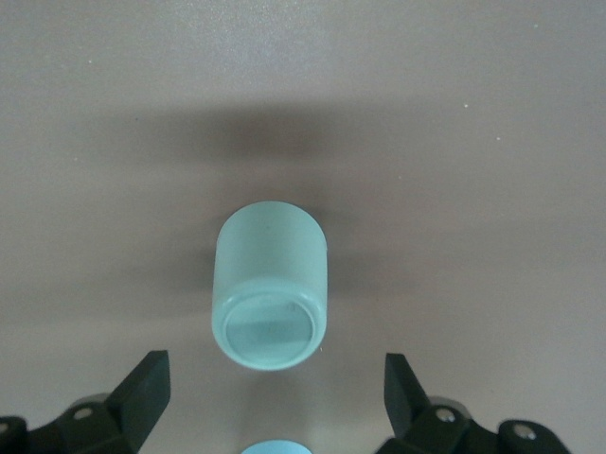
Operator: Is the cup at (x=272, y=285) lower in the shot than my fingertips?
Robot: No.
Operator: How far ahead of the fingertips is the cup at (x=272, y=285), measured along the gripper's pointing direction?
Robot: 0.9 centimeters.
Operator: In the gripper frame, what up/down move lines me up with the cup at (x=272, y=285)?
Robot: 3.3 centimeters up.
